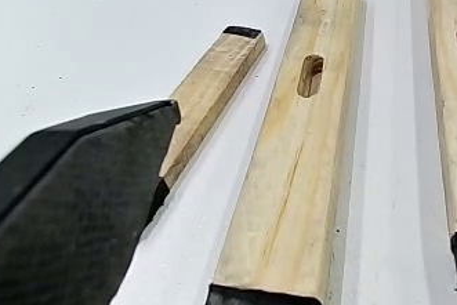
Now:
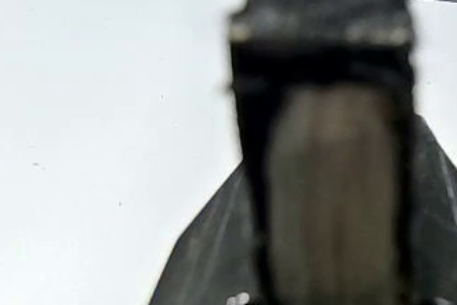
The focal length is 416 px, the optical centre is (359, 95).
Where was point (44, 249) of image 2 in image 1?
[157, 24]
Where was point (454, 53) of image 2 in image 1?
out of view
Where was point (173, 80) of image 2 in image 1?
out of view
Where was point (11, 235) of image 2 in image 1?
[137, 19]
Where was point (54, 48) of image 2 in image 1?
out of view
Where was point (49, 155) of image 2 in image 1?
out of view
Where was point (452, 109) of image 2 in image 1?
out of view
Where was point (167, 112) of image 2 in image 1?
out of view
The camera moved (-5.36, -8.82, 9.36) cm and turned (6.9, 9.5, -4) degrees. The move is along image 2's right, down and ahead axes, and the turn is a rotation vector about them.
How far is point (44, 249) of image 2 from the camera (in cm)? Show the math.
Same point in image 1: (157, 24)
Lens distortion: small
Corrected for the turn = (157, 24) rotated by (-6.9, -9.5, 4) degrees = (72, 53)
Disparity in y = 53 - 249 = -196 px
Pixels from centre = 53 - 95 = -42 px
Depth = (focal length × move down - pixels from centre × move ahead) / disparity = (416 × (-8.82) - (-42) × 9.36) / (-196) = (-3669.12 - (-393.12)) / (-196) = -3276 / (-196) = 16.7 cm
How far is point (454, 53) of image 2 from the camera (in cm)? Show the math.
Same point in image 1: out of view, so can't triangulate
Depth ≈ 34.1 cm
